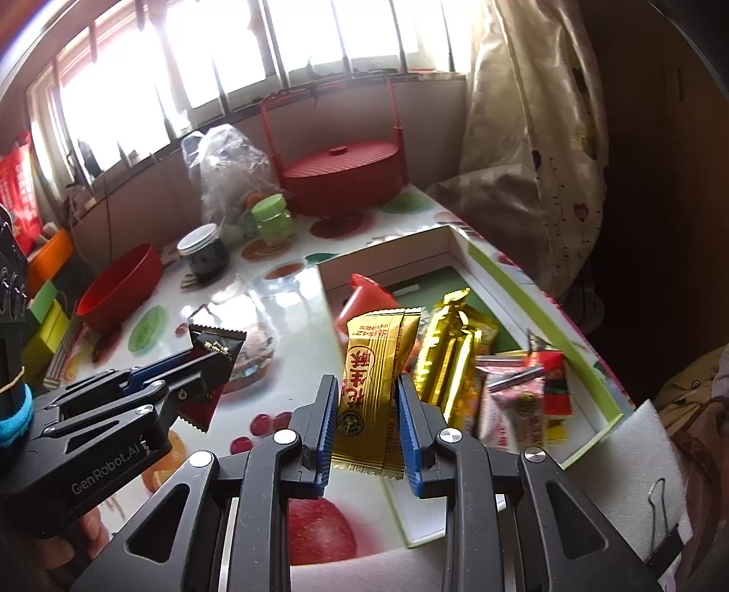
> I need to know which is nearer the camera, the surface at (245, 308) or the surface at (339, 478).
the surface at (339, 478)
> how far away is the surface at (399, 390) from the camera in this shot
Round it.
0.11m
> Is there a yellow snack packet in view?
yes
